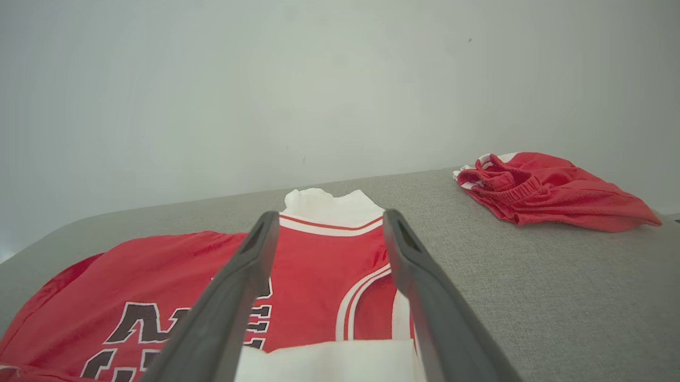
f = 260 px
At what distance from the camera does the jersey seen at column 314, row 260 appear? (in cm) Use a full sentence. The picture puts the jersey seen at column 314, row 260 at a depth of 27.7 cm.
The point at column 516, row 159 and the point at column 325, row 27: which of them is farther from the lens? Use a full sentence. Given the point at column 516, row 159 and the point at column 325, row 27, the farther one from the lens is the point at column 325, row 27.
which is deeper the point at column 126, row 16 or the point at column 611, row 216
Use a full sentence. Of the point at column 126, row 16 and the point at column 611, row 216, the one with the larger depth is the point at column 126, row 16.
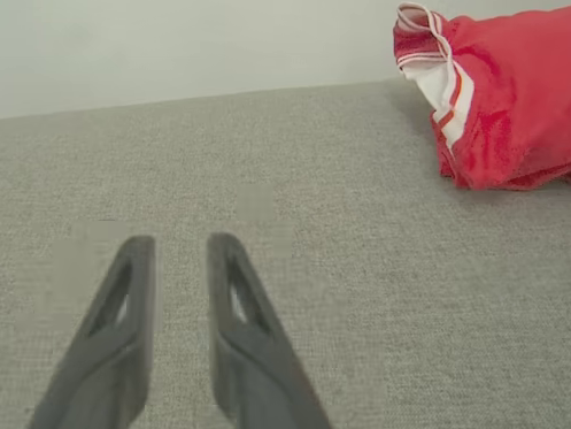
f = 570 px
At what distance from the camera does the point at column 180, row 177 appear? (in cm) Use a full sentence. The picture puts the point at column 180, row 177 at a depth of 34.0 cm.
The point at column 264, row 216 and the point at column 40, row 142: which of them is farther from the lens? Use a full sentence. Given the point at column 264, row 216 and the point at column 40, row 142, the farther one from the lens is the point at column 40, row 142.
which is deeper the point at column 305, row 64 or the point at column 461, row 136
Use a full sentence. Of the point at column 305, row 64 and the point at column 461, row 136, the one with the larger depth is the point at column 305, row 64.
